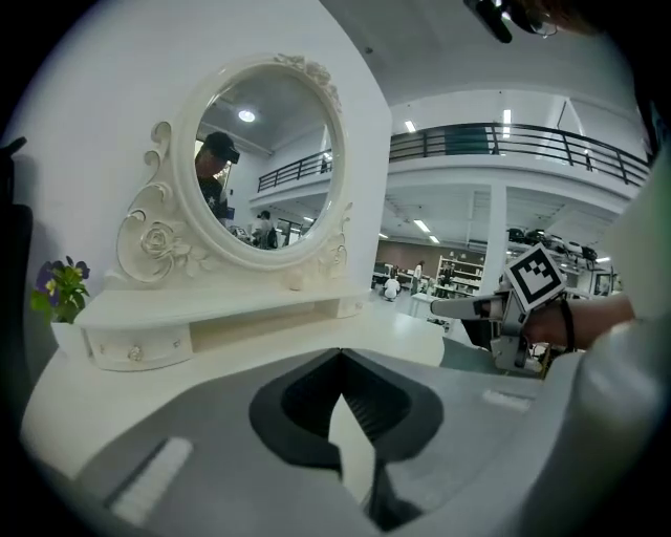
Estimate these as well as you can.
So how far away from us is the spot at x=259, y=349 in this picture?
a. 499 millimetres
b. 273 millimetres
b
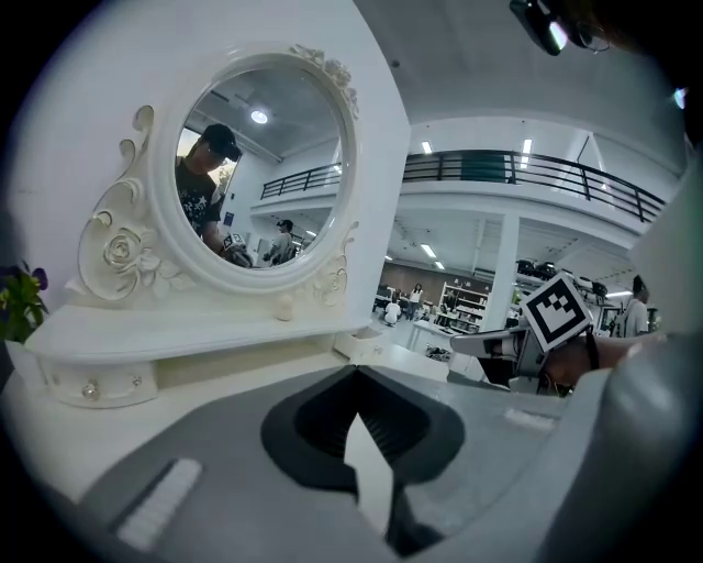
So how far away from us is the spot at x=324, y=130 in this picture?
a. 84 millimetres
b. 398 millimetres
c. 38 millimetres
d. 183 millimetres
b
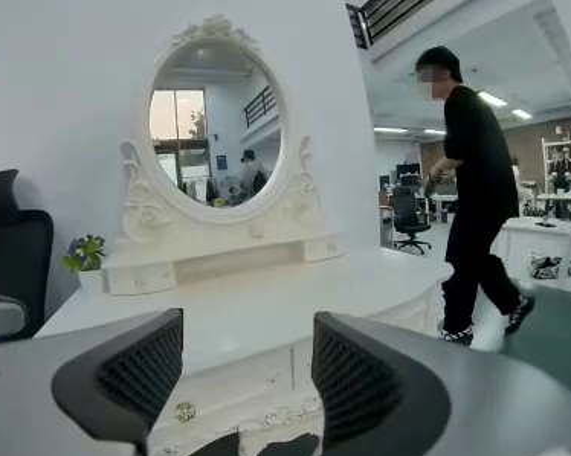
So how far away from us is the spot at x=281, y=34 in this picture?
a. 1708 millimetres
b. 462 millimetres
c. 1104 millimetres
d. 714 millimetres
d
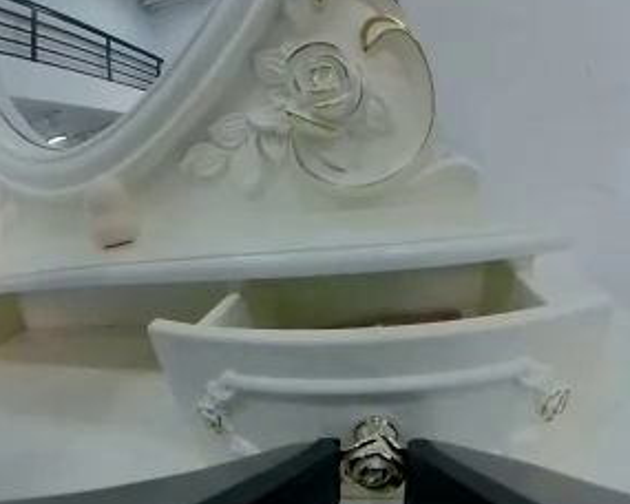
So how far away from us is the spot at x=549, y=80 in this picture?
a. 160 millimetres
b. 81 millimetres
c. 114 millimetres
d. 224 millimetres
d
